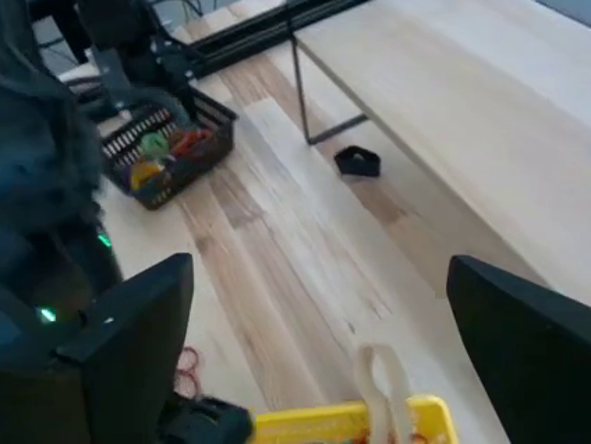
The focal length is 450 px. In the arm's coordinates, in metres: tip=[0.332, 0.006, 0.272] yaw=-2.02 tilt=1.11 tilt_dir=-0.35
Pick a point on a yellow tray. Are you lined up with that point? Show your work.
Yellow tray: pixel (336, 423)
Going straight down, the gripper lands at: (358, 431)
Gap right in the image ≈ -0.017 m
Gap up in the image ≈ 0.032 m
Image right, in the arm's axes = (cos(yaw), sin(yaw)) = (cos(-2.02), sin(-2.02)) = (-0.434, -0.901)
Image up, in the arm's axes = (-sin(yaw), cos(yaw)) = (0.901, -0.434)
Move = gap right × image right + gap up × image up = -0.017 × (-0.434, -0.901) + 0.032 × (0.901, -0.434) = (0.036, 0.001) m
New position = tip + move = (0.332, 0.006) + (0.036, 0.001) = (0.368, 0.007) m
Length of the move = √(0.036² + 0.001²) = 0.036 m
Lined up (within 0.02 m)? 0.036 ≥ 0.02, so no
